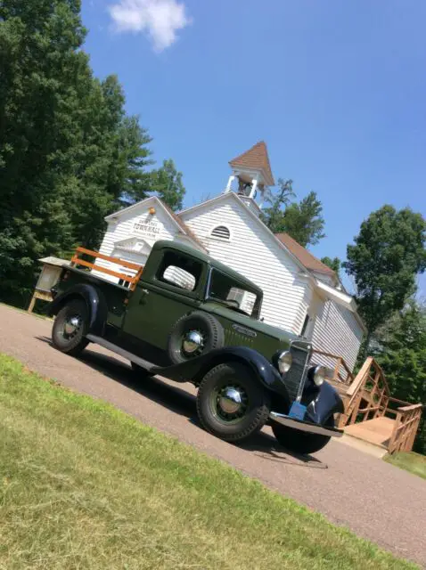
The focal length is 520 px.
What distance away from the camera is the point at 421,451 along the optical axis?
17.9 m

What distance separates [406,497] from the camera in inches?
265

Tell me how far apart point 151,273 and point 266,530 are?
15.3 feet

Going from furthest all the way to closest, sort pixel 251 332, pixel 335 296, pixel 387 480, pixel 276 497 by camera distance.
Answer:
1. pixel 335 296
2. pixel 387 480
3. pixel 251 332
4. pixel 276 497

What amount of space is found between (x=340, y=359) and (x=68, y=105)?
17.2m

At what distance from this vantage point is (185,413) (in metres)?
6.78

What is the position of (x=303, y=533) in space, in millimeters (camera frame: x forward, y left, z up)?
(3457, -605, -1661)

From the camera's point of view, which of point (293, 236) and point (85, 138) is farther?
point (293, 236)

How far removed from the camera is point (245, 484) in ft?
13.5

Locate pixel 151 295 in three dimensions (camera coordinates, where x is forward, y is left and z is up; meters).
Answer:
(7.25, 0.87, -0.14)

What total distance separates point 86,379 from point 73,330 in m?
1.55

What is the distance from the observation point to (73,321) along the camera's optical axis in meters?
7.91

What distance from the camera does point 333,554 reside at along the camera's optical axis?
326cm

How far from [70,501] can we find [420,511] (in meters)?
4.99

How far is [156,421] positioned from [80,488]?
2.88m

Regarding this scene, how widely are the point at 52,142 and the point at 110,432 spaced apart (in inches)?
896

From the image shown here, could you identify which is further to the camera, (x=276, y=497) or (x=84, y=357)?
(x=84, y=357)

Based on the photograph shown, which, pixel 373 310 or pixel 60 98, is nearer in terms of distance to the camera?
pixel 60 98

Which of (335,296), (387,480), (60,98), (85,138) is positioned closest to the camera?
(387,480)

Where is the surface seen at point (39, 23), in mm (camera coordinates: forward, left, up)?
(23812, 7991, 12058)

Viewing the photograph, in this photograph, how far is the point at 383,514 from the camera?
5.19 metres

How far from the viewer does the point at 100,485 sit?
2.92 metres

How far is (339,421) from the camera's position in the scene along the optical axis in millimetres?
11703
